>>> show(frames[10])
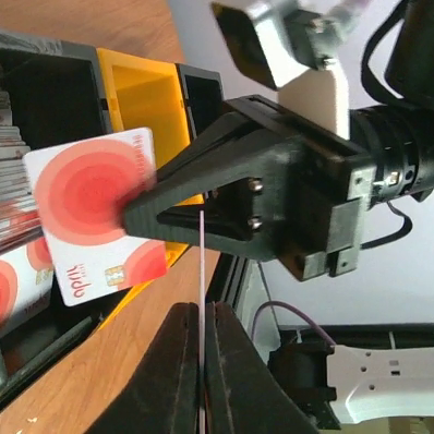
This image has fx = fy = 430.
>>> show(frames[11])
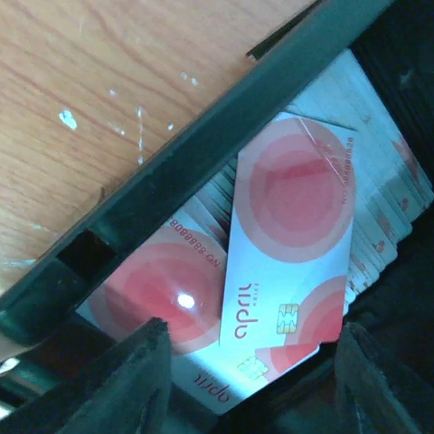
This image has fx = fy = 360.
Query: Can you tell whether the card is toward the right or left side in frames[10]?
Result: left
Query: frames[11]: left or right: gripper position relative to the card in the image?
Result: left
